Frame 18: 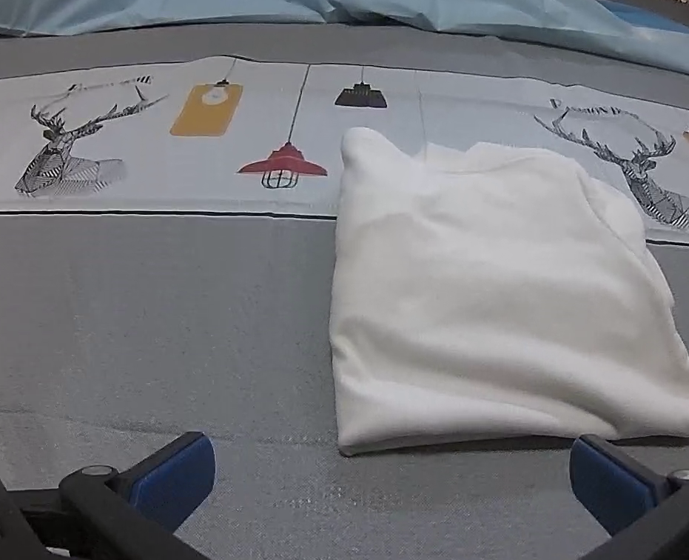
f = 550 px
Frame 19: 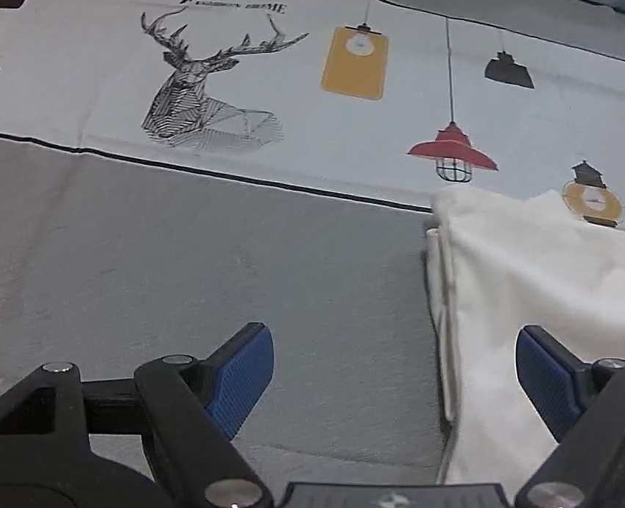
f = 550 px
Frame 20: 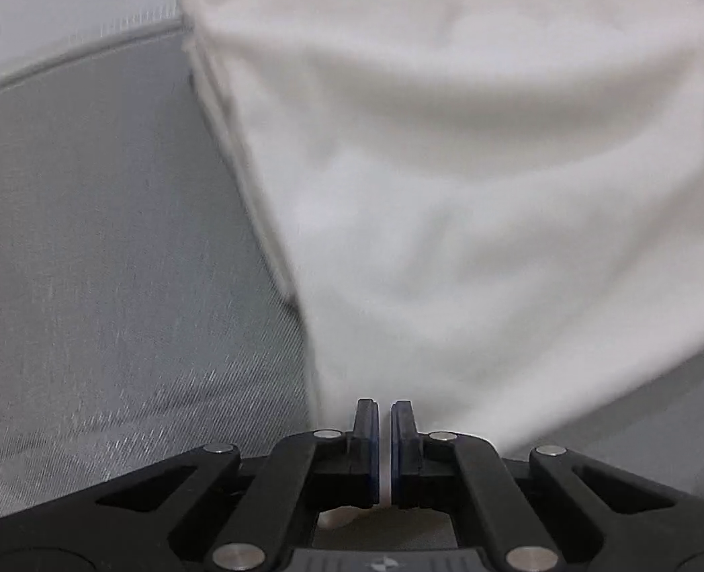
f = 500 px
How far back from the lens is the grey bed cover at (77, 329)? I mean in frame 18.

0.361 metres

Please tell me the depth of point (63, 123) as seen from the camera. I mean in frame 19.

0.453 metres

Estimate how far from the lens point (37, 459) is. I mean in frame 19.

0.070 metres

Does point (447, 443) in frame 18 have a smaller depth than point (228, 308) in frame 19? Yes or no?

Yes

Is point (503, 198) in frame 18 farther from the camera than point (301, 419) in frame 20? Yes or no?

Yes

